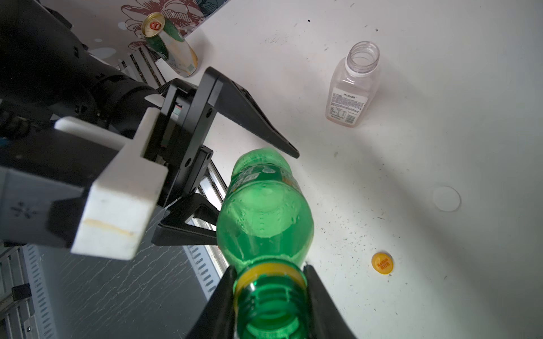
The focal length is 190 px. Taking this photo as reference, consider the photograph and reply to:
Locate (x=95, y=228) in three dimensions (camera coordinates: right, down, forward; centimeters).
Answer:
(-6.4, 2.1, 6.9)

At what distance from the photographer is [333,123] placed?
1.265 feet

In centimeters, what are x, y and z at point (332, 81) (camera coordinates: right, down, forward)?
(9.5, -12.1, 28.9)

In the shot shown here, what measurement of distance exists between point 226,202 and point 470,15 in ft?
1.915

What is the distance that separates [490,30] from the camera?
364 mm

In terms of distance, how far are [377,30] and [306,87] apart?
0.189 metres

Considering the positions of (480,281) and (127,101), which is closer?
(127,101)

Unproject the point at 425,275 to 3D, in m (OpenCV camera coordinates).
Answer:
(0.253, 0.164, 0.308)

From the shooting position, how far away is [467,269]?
300 mm

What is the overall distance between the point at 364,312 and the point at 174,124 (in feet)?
1.258

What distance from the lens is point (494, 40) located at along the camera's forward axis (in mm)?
359

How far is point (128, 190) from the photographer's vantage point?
7.0 centimetres

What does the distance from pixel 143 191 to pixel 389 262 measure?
368 mm

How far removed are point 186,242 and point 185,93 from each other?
0.366 ft

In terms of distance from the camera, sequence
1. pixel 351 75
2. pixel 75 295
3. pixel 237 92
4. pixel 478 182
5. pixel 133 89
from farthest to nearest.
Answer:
pixel 75 295, pixel 478 182, pixel 351 75, pixel 133 89, pixel 237 92

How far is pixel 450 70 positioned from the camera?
0.363 metres

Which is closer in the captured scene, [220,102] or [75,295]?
[220,102]

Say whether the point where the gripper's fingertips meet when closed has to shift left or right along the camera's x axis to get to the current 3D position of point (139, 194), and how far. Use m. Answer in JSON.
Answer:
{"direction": "left", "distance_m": 0.050}

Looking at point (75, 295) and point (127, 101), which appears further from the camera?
point (75, 295)

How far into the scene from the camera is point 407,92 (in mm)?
370

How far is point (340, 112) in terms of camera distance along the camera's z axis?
1.124 ft

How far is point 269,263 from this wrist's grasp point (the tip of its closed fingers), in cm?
2.5

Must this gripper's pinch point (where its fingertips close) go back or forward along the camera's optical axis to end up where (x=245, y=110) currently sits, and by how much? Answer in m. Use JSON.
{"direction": "forward", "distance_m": 0.032}

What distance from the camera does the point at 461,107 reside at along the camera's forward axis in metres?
0.347

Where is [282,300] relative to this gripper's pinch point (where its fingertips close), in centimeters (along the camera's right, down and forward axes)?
(0.4, -0.7, -2.9)

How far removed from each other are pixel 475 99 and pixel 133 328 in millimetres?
769

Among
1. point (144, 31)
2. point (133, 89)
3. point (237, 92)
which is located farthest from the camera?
point (144, 31)
